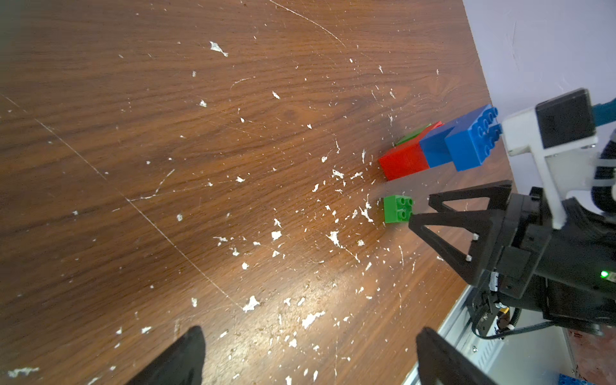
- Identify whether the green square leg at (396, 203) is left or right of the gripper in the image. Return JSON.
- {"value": "right"}
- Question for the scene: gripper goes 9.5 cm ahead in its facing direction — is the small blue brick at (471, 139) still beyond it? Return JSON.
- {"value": true}
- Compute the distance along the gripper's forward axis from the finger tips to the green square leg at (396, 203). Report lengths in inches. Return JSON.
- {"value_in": 7.1}
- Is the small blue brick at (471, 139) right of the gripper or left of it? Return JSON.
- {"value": "right"}
